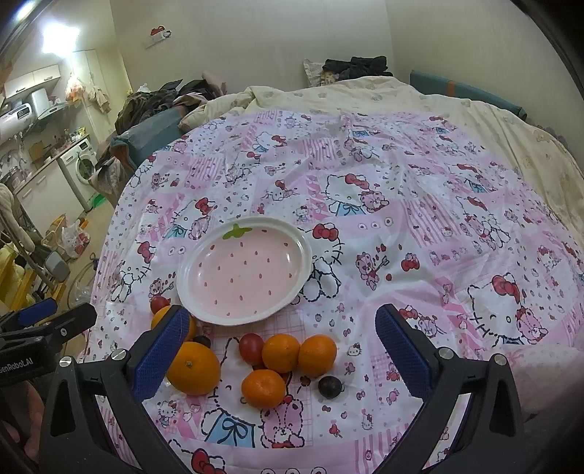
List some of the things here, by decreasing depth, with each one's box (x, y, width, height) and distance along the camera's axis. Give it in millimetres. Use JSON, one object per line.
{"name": "pink strawberry plate", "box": [177, 217, 135, 109], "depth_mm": 335}
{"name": "red grape", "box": [150, 295, 20, 20], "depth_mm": 280}
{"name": "dark blueberry", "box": [193, 335, 18, 14], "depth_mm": 247}
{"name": "red grape", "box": [239, 333, 25, 33], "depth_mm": 226}
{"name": "orange fruit", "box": [262, 334, 38, 39], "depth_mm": 207}
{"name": "orange fruit", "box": [298, 335, 39, 42], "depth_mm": 196}
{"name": "orange fruit", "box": [166, 342, 54, 54], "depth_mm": 191}
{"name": "dark blueberry", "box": [318, 376, 24, 23], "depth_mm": 183}
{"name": "orange fruit", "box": [241, 369, 45, 40], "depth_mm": 173}

